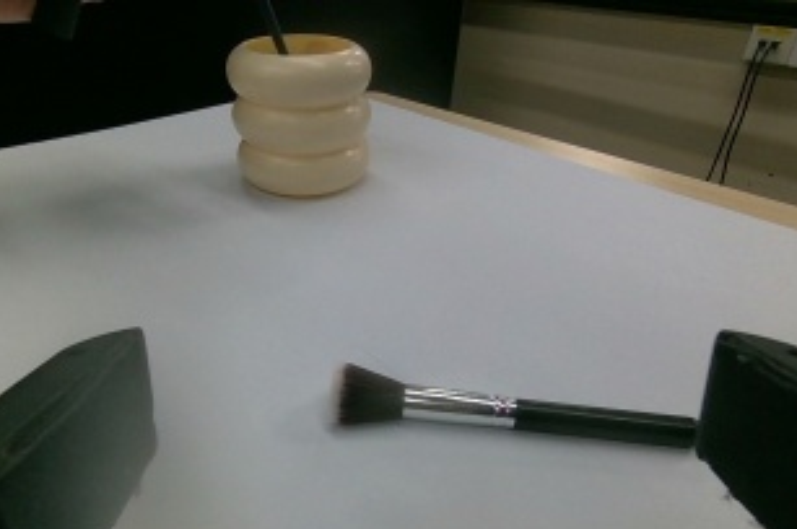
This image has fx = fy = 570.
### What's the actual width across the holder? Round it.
10cm.

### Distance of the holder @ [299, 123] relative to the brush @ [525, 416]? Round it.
26cm.

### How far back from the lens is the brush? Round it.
23cm.

